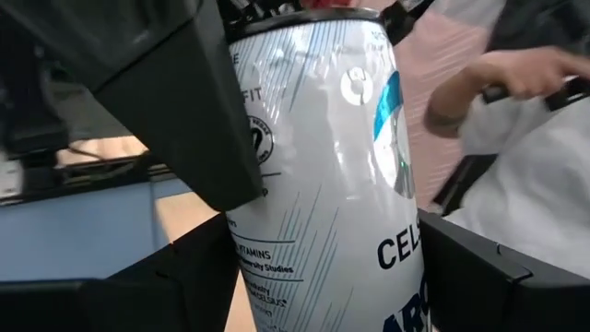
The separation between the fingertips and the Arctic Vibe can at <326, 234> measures 1.5 inches.
